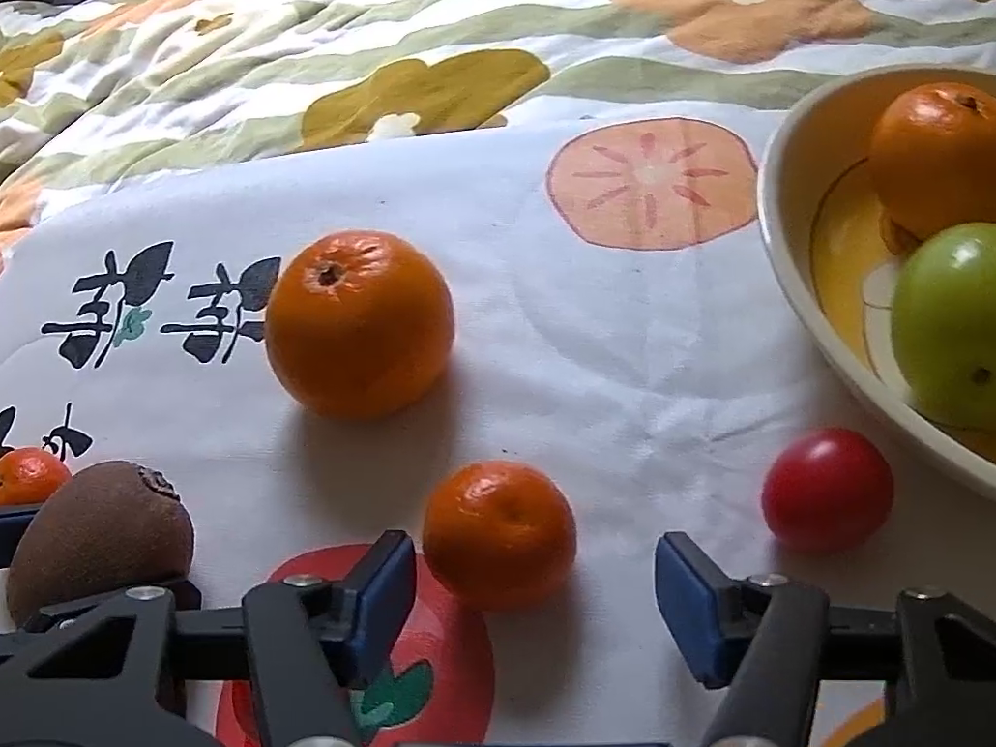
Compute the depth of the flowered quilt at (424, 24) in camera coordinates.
Depth: 30.2 inches.
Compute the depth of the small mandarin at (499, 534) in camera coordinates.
Depth: 6.4 inches.
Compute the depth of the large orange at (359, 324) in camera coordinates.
Depth: 7.7 inches.
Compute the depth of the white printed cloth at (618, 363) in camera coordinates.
Depth: 8.6 inches.
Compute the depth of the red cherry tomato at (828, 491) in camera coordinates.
Depth: 6.4 inches.
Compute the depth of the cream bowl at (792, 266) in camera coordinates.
Depth: 7.3 inches.
